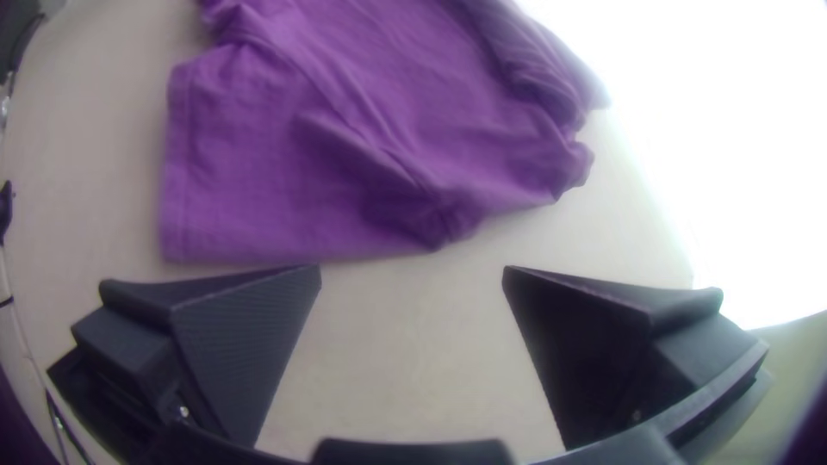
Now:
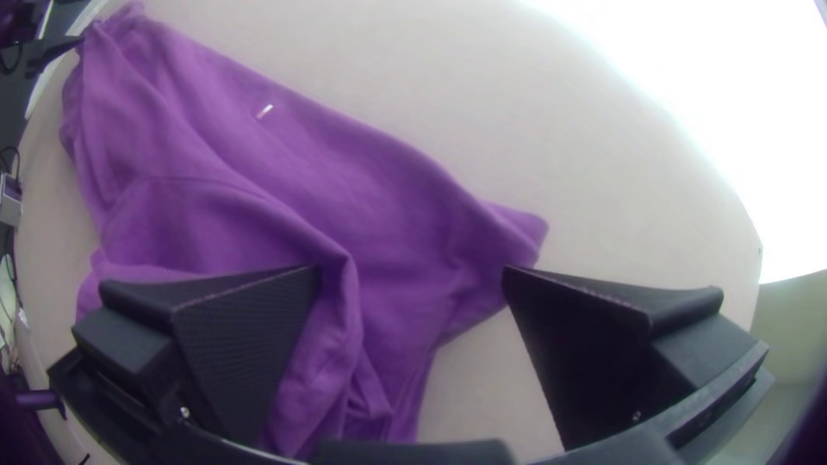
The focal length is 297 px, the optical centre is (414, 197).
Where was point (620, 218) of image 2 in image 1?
[615, 186]
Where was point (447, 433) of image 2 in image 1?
[533, 266]
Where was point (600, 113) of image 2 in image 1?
[611, 132]
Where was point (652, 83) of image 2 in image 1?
[640, 136]
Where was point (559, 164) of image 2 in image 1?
[591, 143]
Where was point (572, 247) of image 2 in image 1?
[594, 184]
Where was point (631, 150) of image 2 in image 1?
[623, 158]
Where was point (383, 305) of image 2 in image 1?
[534, 149]
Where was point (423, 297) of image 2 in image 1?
[548, 156]
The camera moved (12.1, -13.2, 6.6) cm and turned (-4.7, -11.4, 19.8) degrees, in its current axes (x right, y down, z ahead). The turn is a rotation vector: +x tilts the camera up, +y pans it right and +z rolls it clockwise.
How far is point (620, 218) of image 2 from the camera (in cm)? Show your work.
Same point in image 1: (615, 186)
Lens distortion: too large to triangulate
Depth by eye ≈ 15.9 cm
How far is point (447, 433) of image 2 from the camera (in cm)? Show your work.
Same point in image 1: (533, 266)
Lens distortion: too large to triangulate
Depth by eye ≈ 12.1 cm
